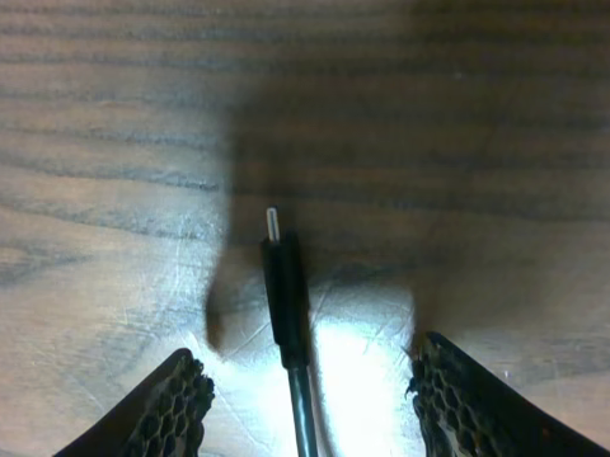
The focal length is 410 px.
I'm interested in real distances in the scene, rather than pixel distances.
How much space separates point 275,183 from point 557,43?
5.9 cm

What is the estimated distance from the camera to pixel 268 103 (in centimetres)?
8.3

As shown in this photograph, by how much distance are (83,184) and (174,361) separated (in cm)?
4.5

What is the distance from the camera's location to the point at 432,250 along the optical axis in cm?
9.0

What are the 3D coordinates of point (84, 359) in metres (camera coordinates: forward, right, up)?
(0.109, -0.059, -0.035)

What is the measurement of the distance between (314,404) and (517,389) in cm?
4.9

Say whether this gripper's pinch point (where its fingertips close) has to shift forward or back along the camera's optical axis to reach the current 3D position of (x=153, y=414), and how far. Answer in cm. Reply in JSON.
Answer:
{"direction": "back", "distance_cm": 2.6}

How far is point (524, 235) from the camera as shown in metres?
0.09

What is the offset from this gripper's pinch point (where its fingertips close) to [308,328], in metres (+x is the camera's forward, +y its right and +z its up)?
(0.004, 0.003, 0.011)

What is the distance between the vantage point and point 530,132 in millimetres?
81

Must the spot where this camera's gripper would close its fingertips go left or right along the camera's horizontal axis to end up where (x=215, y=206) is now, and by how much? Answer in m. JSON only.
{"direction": "left", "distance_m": 0.017}

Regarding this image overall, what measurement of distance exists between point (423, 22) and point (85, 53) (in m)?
0.07

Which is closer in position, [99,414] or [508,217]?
[508,217]

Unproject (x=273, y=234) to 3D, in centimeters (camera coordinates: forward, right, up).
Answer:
(9.1, -0.7, -0.1)

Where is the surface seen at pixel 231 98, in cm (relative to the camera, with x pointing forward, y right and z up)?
(8.3, -1.5, 2.6)

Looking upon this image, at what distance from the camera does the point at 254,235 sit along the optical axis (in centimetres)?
9.3

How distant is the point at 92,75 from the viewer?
8.4cm

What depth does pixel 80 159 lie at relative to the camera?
0.297ft

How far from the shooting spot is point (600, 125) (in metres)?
0.08

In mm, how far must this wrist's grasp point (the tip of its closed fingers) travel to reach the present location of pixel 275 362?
10

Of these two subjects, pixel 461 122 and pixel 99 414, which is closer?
pixel 461 122

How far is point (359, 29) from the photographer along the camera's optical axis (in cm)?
7.7

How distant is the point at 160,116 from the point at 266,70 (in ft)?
0.08
